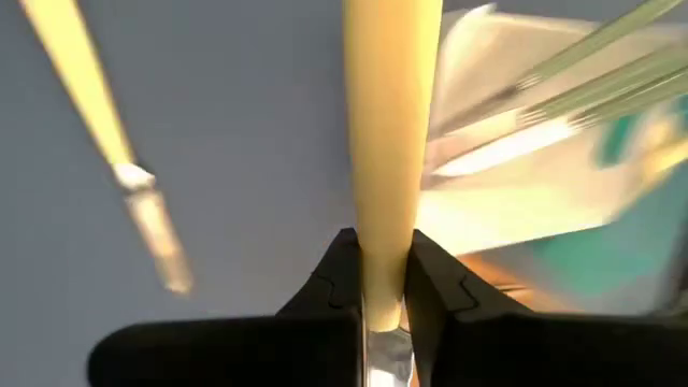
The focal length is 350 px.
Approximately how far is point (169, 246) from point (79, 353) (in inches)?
3.90

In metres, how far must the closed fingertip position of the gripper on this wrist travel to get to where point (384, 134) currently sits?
0.049

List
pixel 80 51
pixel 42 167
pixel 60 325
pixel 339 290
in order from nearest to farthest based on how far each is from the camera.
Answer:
pixel 339 290 < pixel 80 51 < pixel 42 167 < pixel 60 325

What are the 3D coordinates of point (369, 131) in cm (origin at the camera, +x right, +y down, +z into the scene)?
(0.6, -1.2, 7.1)

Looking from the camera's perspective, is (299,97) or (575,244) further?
(575,244)

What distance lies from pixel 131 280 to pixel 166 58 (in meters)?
0.143

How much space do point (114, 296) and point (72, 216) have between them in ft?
0.203

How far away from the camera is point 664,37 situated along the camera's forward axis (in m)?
0.210

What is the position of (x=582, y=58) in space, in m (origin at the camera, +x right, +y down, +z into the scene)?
(0.151, -0.084, 0.218)

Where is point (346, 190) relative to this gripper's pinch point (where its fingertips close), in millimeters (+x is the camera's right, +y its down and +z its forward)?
(-7, -19, 153)

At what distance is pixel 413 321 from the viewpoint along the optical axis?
0.081 meters

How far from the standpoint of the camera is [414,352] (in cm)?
8.1

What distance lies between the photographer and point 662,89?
22.3cm

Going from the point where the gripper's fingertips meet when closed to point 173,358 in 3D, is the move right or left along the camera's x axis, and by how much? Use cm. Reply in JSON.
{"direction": "left", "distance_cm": 2.8}

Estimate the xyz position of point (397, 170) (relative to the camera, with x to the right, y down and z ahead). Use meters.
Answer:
(0.012, -0.005, 0.075)

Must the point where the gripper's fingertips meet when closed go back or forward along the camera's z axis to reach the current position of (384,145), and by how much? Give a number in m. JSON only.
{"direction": "back", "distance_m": 0.037}

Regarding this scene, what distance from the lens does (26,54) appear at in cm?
16.3

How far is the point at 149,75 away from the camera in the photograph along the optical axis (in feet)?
0.607

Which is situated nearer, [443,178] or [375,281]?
[375,281]

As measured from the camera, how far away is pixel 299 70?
0.213m

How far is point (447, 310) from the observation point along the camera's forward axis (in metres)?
0.061

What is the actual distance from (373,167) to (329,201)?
18.5 cm

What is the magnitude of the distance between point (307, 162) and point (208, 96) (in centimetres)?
7.5

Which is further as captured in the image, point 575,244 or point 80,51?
point 575,244

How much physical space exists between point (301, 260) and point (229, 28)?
6.60 inches

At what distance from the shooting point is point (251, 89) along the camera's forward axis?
0.679ft

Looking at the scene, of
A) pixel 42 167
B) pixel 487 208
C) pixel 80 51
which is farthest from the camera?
pixel 487 208
